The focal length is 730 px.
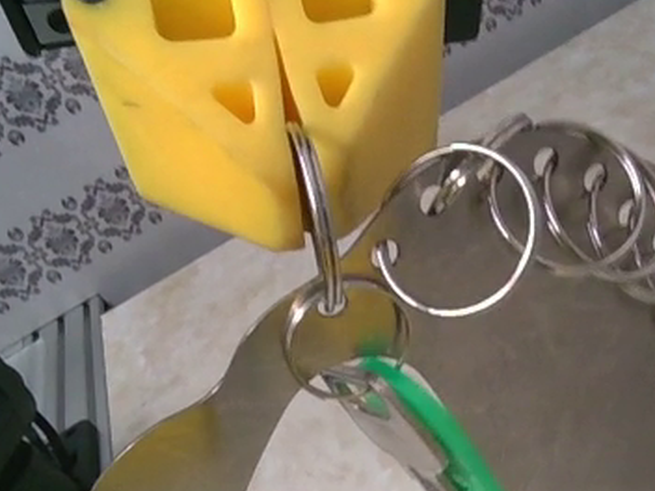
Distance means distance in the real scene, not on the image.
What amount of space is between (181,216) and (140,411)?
0.844 ft

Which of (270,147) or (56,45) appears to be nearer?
(270,147)

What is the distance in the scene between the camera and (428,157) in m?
0.116

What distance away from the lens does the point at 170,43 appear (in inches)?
3.82

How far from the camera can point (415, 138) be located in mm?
113

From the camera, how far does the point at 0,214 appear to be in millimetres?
751

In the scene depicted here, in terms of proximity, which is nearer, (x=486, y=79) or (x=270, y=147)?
(x=270, y=147)

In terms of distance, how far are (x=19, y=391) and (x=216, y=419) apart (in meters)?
0.420

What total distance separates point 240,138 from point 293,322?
0.031 m

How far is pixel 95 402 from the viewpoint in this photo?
0.647m

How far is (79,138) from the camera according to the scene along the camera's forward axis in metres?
0.743

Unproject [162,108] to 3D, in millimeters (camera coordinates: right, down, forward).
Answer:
(-20, -17, 97)

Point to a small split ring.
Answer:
(311, 207)

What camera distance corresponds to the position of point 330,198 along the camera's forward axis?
95 millimetres

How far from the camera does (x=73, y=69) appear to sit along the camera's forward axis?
2.352 ft

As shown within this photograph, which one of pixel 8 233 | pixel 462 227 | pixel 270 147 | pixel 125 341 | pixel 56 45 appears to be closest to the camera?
pixel 270 147

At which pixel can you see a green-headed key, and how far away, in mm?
(454, 456), 122 mm

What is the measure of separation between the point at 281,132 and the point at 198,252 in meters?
0.739

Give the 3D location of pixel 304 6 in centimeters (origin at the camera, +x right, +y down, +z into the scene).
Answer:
(-0.3, -3.3, 10.5)
